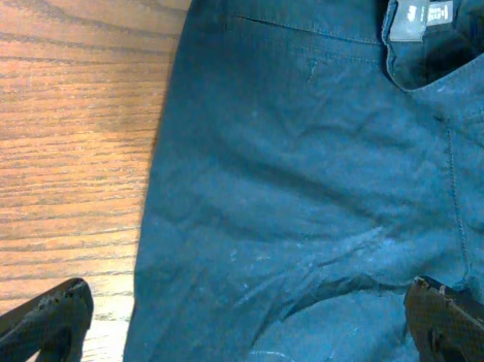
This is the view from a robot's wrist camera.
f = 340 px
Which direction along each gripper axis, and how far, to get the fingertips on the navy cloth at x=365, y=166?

95 millimetres right / 42 millimetres down / 182 millimetres forward

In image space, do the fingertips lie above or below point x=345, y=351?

above

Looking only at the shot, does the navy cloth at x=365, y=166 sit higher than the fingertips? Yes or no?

yes

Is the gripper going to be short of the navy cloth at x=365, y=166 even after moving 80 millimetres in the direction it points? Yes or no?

yes

